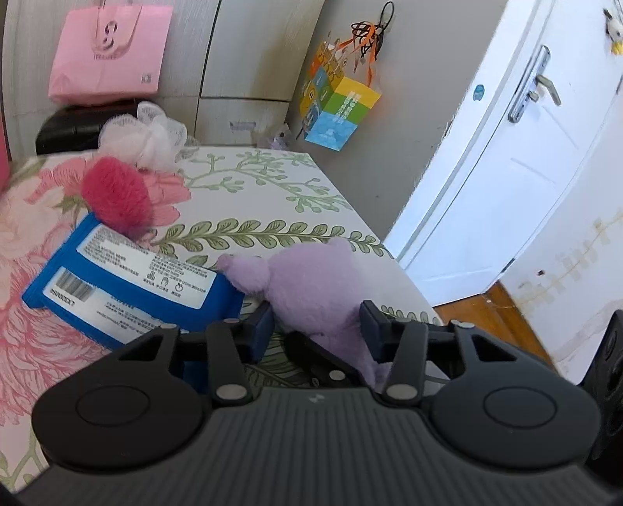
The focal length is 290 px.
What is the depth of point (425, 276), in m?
0.902
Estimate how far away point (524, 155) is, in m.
0.630
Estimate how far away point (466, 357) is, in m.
0.070
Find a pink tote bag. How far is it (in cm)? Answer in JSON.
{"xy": [111, 50], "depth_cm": 46.4}
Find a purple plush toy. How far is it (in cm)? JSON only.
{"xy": [310, 283], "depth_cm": 15.2}
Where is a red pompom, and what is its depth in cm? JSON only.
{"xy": [113, 187], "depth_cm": 15.7}
